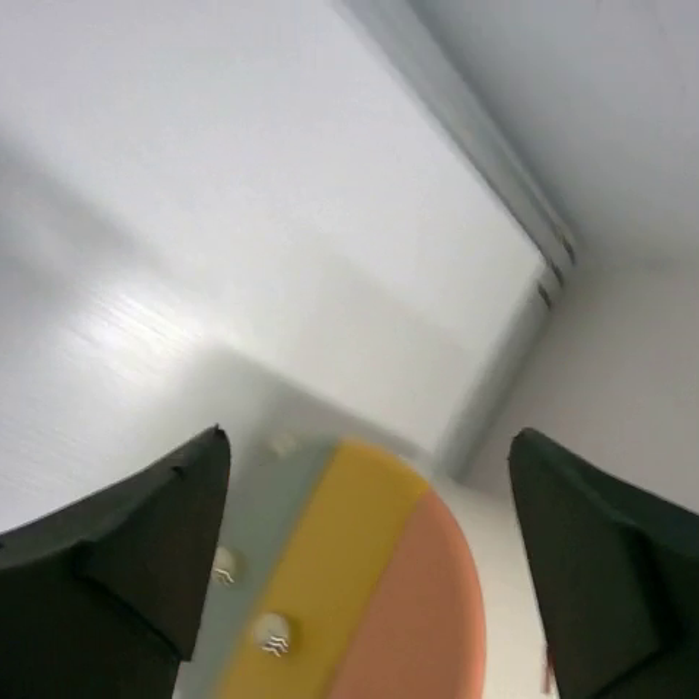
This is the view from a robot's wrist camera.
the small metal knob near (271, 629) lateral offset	Left 6 cm.
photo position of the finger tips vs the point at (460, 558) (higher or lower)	Higher.
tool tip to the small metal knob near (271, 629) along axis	1 cm.
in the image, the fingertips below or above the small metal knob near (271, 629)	Above.
